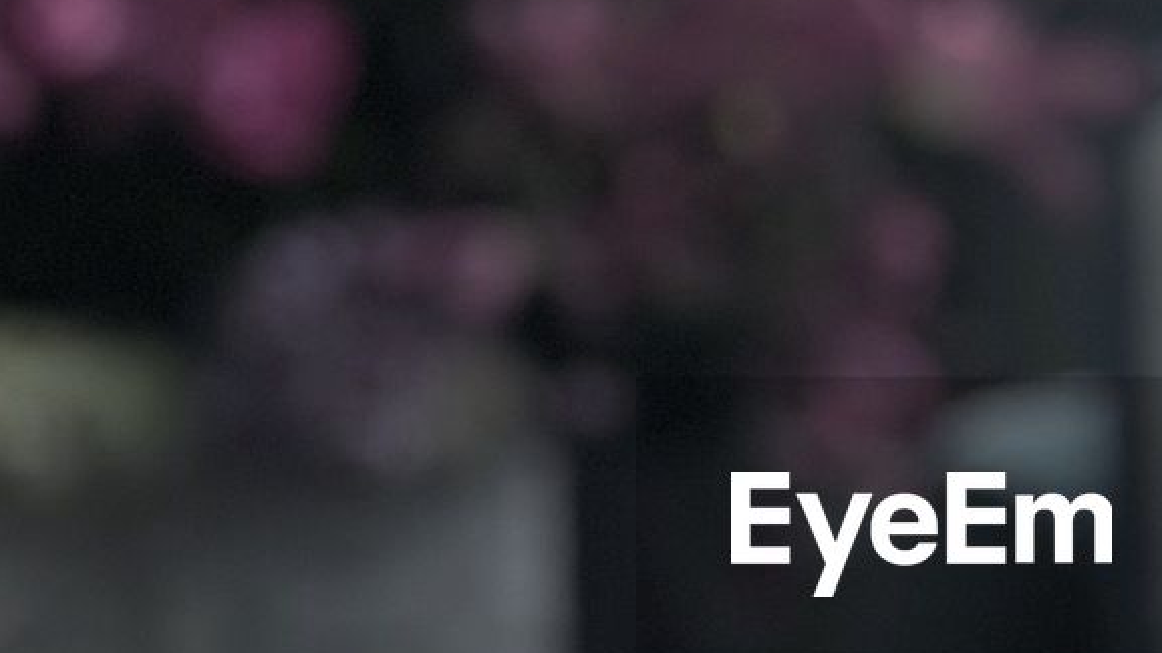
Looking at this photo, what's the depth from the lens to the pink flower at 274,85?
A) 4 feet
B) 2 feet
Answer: A
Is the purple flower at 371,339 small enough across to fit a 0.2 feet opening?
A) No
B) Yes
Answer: A
